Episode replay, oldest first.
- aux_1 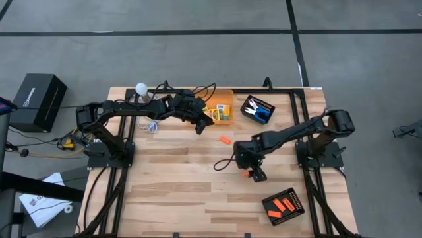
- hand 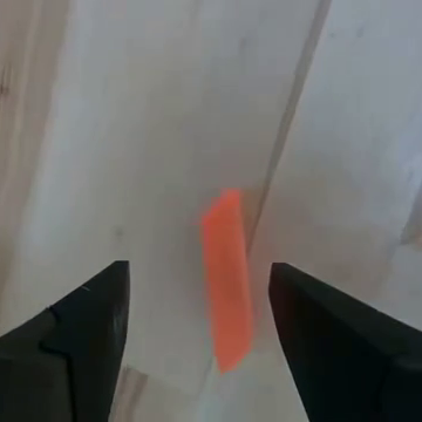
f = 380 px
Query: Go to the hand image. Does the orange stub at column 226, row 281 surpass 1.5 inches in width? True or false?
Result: false
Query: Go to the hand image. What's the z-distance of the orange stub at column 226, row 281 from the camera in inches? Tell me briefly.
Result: Maybe 5.4 inches.
